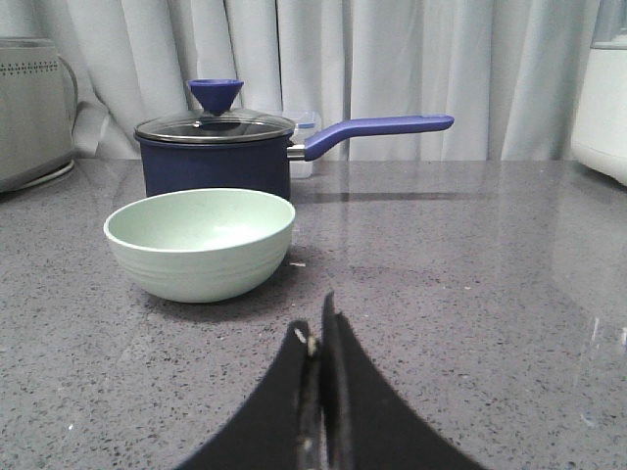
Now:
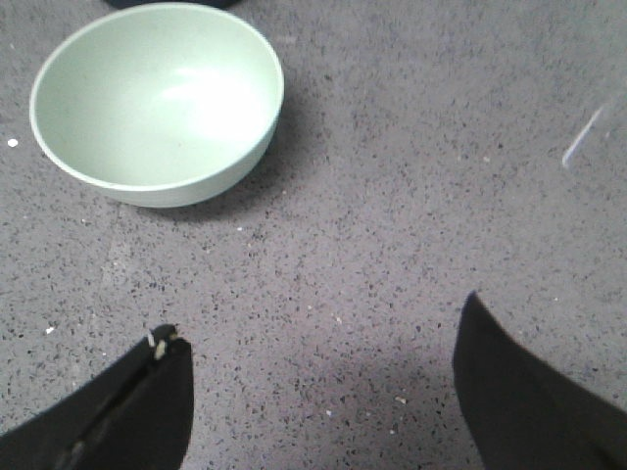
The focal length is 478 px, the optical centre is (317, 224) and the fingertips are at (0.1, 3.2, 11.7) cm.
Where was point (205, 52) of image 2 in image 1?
[238, 224]
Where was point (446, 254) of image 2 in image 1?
[442, 340]
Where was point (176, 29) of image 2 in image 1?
[217, 207]
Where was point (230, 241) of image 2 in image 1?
[243, 332]
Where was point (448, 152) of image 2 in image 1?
[433, 285]
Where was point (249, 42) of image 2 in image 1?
[272, 208]
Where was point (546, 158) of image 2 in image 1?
[519, 287]
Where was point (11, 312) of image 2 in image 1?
[28, 377]
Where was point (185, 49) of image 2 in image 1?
[224, 223]
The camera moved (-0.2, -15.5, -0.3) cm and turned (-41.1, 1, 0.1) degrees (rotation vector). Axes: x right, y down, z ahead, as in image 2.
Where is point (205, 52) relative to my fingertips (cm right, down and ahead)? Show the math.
In image 1: (238, 224)
Lens distortion: small
Without the rotation = (238, 224) rotated by (41.1, -1, -0.1) degrees = (201, -194)
Shift in y = -194 - 52 = -246 px
Pixels from centre = -194 - 224 = -418 px
Depth = (focal length * move down - pixels from centre * move ahead) / shift = (478 * (-15.5) - (-418) * (-0.3)) / (-246) = (-7409 - 125.4) / (-246) = -7534.4 / (-246) = 30.6 cm
Right of the camera = (x - centre x) * depth / focal length = (205 - 317) * 30.6 / 478 = -7.2 cm
Down from the camera = (y - centre y) * depth / focal length = (52 - 224) * 30.6 / 478 = -11.0 cm
From the fingertips = (right, down, depth) - fingertips = (-7.2, -11.0, 30.6) - (0.1, 3.2, 11.7) = (-7.3, -14.2, 18.9) cm
Is that point where the fingertips would close? no
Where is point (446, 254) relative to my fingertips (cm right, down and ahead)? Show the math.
In image 1: (442, 340)
Lens distortion: small
Without the rotation = (442, 340) rotated by (41.1, -1, -0.1) degrees = (444, -24)
Shift in y = -24 - 254 = -278 px
Pixels from centre = -24 - 224 = -248 px
Depth = (focal length * move down - pixels from centre * move ahead) / shift = (478 * (-15.5) - (-248) * (-0.3)) / (-278) = (-7409 - 74.4) / (-278) = -7483.4 / (-278) = 26.9 cm
Right of the camera = (x - centre x) * depth / focal length = (446 - 317) * 26.9 / 478 = 7.3 cm
Down from the camera = (y - centre y) * depth / focal length = (254 - 224) * 26.9 / 478 = 1.7 cm
From the fingertips = (right, down, depth) - fingertips = (7.3, 1.7, 26.9) - (0.1, 3.2, 11.7) = (7.2, -1.5, 15.2) cm
Is that point where the fingertips would close? no
